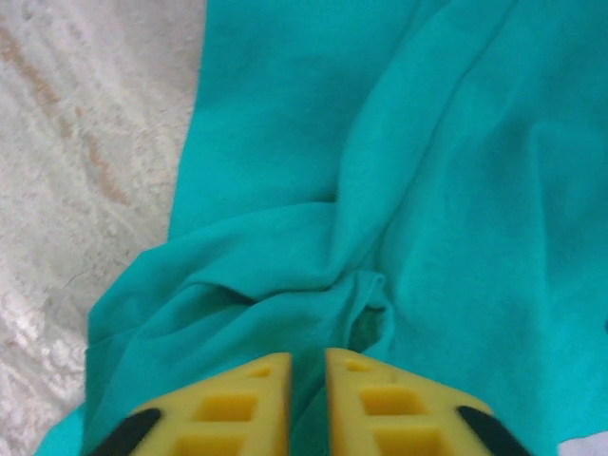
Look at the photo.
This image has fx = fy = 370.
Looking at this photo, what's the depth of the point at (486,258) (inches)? 4.4 in
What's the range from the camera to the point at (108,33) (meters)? 0.153 m
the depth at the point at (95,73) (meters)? 0.156 m
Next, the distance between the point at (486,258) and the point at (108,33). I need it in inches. 6.7 in
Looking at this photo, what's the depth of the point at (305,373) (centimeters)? 10.4 cm
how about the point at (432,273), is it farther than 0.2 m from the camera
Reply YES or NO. NO
